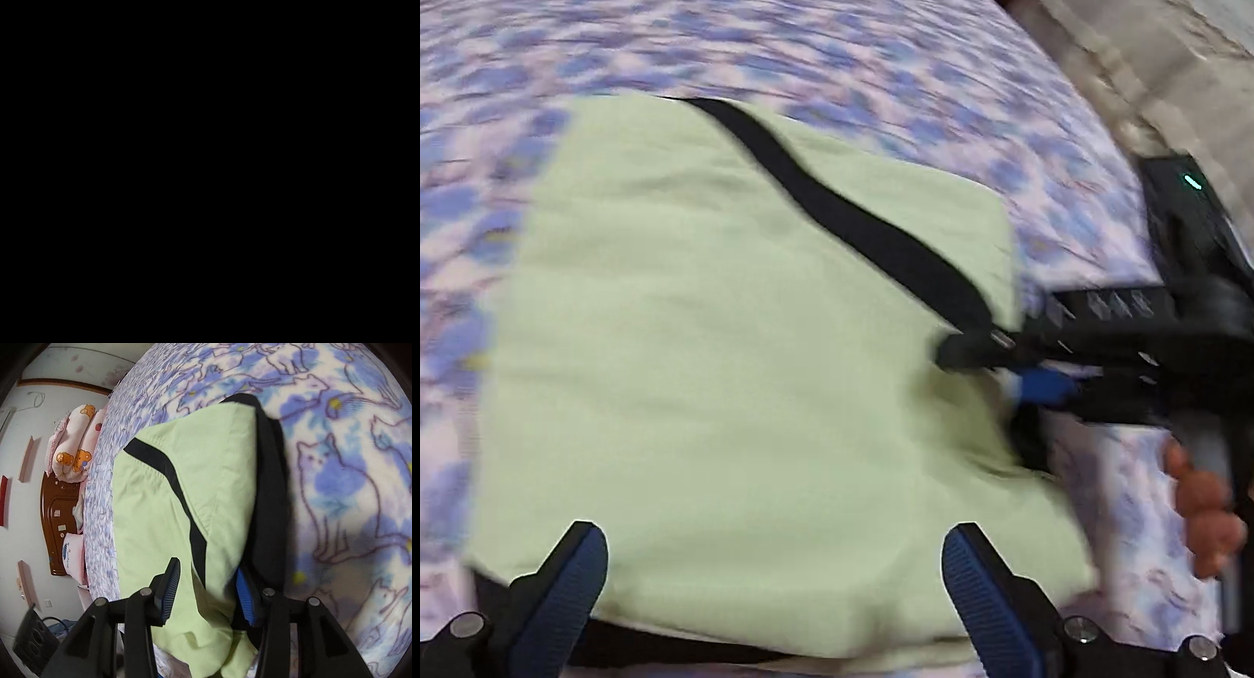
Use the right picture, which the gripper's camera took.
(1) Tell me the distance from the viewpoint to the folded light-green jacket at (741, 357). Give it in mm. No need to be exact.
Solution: 209 millimetres
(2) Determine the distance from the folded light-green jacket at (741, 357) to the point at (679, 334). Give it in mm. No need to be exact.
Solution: 30 millimetres
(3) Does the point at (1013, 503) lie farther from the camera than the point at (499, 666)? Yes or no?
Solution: yes
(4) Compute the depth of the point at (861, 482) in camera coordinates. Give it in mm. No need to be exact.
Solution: 199 millimetres
